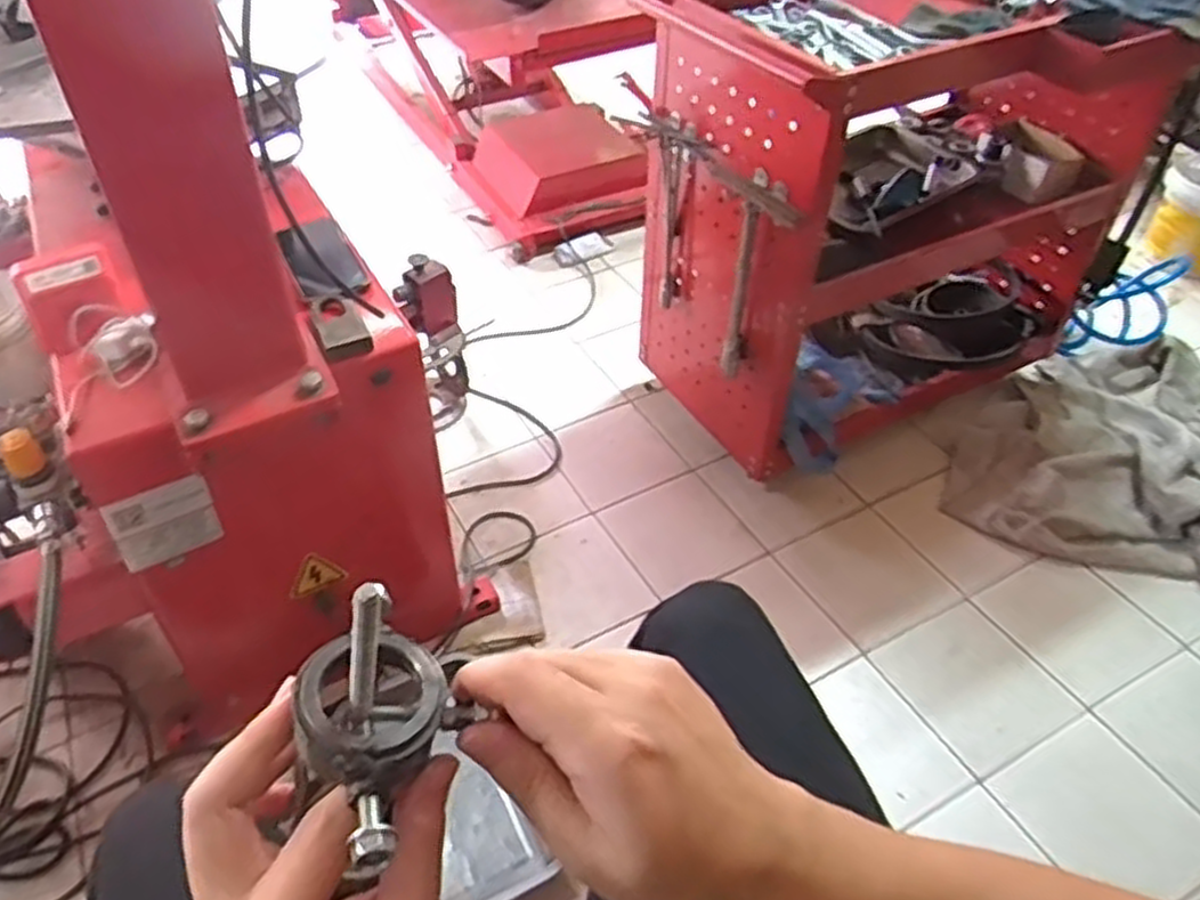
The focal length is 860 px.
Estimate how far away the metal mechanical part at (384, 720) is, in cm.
27.3
